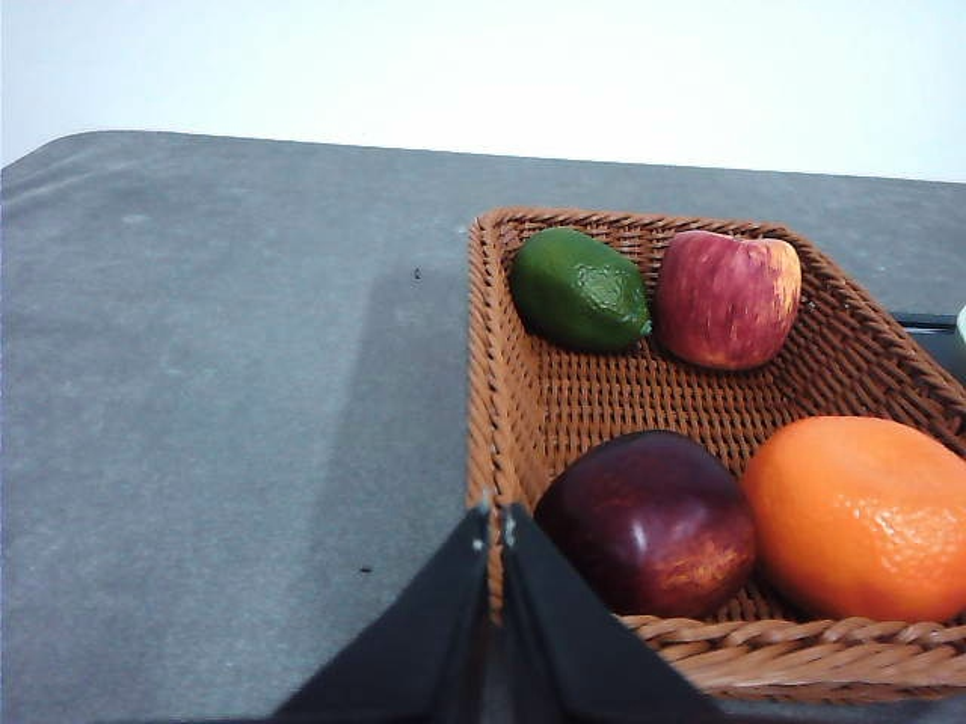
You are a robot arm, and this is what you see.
If the green fruit near (575,287) and the orange fruit near (856,498) traded places, would the orange fruit near (856,498) then be on the right or left of the green fruit near (575,287) in the photo?
Answer:
Left.
If you scatter-plot the objects' pixel coordinates on matplotlib's default y-up axes without inverting them, which of the orange fruit near (856,498) or the green fruit near (575,287) is plotted lower?
Answer:
The green fruit.
If this image were projected onto a thin translucent screen, which side of the green fruit near (575,287) would the orange fruit near (856,498) seem to be on, left or right, to someone standing beside the projector?
Answer:
Right.
If you crop this photo a little at a time from the bottom edge, which of the orange fruit near (856,498) or the green fruit near (575,287) gets cut off first?
Answer:
The orange fruit.
